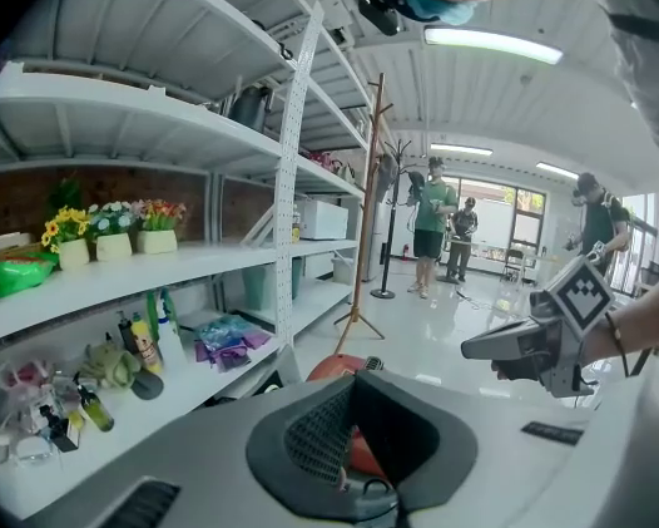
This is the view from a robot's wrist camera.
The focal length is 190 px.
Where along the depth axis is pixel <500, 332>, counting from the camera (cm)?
About 16.5 cm.
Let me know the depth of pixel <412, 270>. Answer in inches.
It's 145.3 in away.
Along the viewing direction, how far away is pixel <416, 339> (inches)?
Somewhere near 47.5 in.
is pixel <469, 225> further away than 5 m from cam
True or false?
False.
